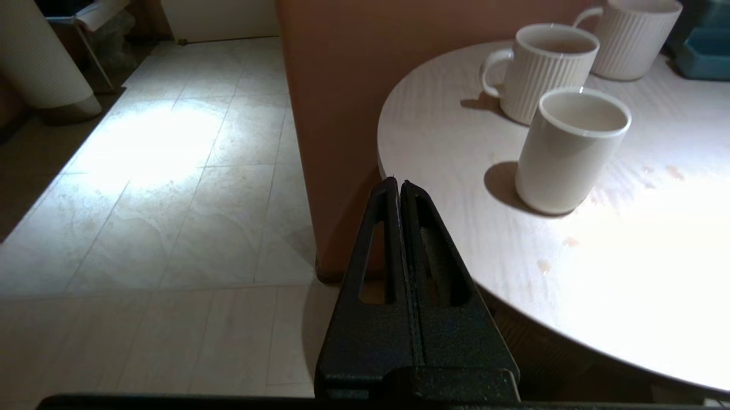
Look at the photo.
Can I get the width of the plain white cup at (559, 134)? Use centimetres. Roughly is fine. approximately 8 cm
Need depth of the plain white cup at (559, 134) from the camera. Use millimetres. approximately 332 mm
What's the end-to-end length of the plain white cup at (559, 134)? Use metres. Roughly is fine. approximately 0.13 m
